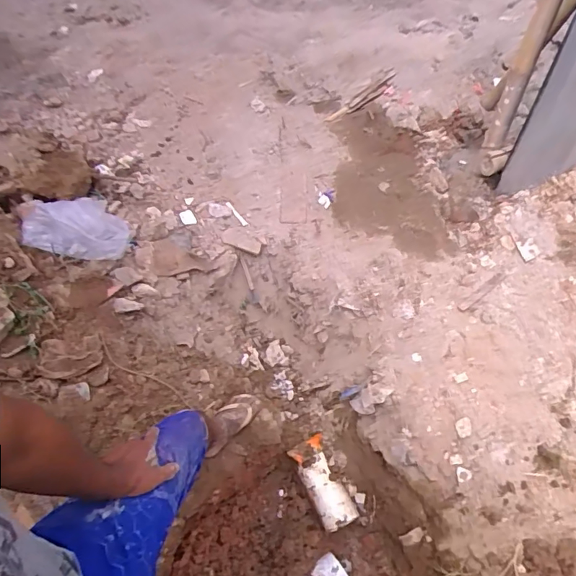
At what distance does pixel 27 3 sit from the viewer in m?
1.91

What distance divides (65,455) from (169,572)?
942 millimetres

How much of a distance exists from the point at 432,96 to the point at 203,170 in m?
1.04

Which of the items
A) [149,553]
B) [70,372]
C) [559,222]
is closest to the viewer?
[149,553]

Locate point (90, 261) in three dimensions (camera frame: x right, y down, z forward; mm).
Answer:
(-547, -73, 1258)

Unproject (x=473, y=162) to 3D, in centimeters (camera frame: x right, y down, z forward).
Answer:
(69.3, -47.0, 169.2)

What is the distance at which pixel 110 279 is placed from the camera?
4.143 ft

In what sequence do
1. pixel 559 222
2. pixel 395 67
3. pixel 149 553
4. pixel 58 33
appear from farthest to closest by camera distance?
pixel 395 67 > pixel 58 33 > pixel 559 222 > pixel 149 553

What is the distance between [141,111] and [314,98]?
68.4 cm

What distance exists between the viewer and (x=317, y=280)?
1.45 meters

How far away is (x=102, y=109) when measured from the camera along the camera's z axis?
165.8cm

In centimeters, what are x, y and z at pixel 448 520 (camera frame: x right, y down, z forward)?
(42.8, 62.0, 120.8)

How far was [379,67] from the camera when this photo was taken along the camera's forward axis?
6.499 ft

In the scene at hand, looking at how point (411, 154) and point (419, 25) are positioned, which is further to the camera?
point (419, 25)

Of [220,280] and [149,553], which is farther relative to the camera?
[220,280]

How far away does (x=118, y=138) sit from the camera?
1581 millimetres

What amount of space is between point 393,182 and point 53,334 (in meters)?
1.22

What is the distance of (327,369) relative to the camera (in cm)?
151.0

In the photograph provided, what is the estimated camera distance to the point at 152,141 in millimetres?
1622

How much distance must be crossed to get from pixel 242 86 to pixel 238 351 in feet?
3.50

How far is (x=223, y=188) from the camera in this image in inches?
62.79

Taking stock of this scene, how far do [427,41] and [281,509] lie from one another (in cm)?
210.0

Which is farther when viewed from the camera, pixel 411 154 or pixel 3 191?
pixel 411 154
